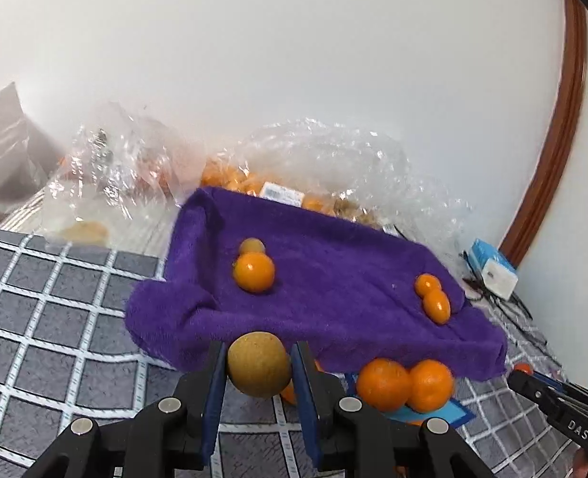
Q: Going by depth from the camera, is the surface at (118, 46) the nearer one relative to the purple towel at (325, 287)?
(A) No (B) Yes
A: (A) No
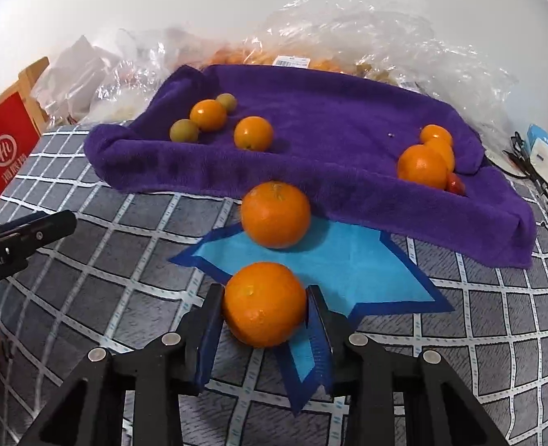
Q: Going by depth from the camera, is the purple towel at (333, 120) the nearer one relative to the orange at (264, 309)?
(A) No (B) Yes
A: (A) No
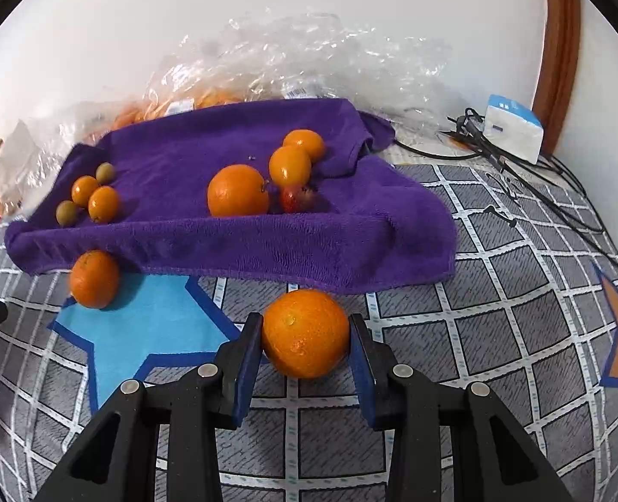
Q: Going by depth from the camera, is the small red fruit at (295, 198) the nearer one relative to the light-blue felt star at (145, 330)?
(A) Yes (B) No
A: (B) No
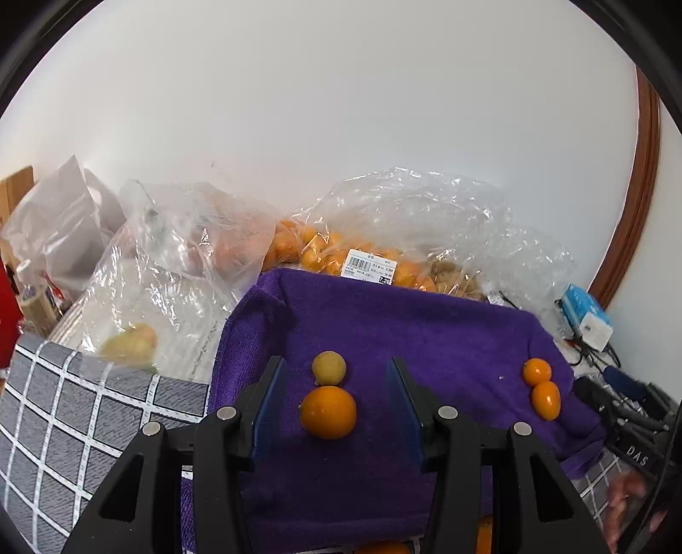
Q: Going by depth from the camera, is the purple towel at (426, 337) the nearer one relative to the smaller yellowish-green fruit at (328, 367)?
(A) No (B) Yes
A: (A) No
